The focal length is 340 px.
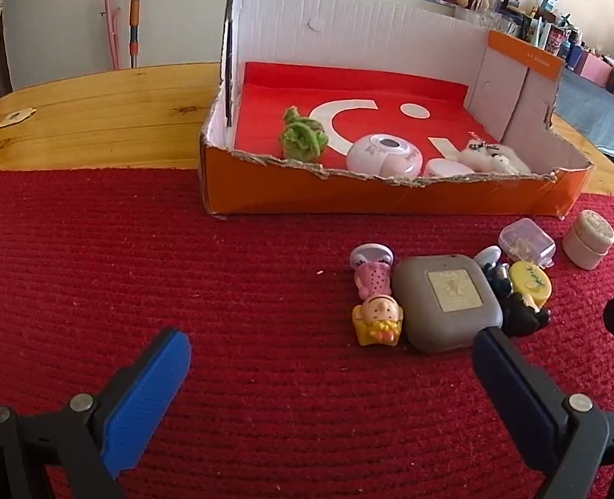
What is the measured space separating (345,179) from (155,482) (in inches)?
6.07

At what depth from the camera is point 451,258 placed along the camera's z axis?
6.23 inches

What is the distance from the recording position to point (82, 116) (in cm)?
28.3

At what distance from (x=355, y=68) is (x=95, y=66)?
125.5 centimetres

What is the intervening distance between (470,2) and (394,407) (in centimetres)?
139.7

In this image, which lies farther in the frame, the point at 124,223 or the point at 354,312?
the point at 124,223

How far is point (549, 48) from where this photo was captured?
0.932 m

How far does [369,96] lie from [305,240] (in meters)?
0.228

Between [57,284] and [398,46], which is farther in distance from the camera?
[398,46]

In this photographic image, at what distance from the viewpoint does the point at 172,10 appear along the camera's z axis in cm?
94.7

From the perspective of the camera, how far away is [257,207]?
0.186 m

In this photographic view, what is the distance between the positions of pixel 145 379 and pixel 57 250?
0.430 feet

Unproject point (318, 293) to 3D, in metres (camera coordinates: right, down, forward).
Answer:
(0.005, 0.021, 0.161)

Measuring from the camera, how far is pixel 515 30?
3.128 feet

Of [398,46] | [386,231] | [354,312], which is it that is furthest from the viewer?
[398,46]

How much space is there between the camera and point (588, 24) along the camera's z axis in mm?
976

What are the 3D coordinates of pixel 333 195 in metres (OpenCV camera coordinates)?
(0.014, -0.028, 0.176)

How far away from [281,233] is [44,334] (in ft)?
0.451

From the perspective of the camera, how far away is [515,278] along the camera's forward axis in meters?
0.160

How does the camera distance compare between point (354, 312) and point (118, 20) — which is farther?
point (118, 20)

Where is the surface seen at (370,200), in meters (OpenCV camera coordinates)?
(0.035, -0.027, 0.185)

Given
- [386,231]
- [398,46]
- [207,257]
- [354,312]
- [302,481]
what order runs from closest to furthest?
[302,481]
[354,312]
[207,257]
[386,231]
[398,46]

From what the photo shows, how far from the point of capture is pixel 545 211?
0.218 metres
